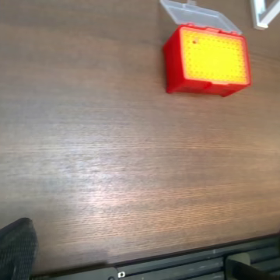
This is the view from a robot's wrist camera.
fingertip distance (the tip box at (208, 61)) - 12.8 in
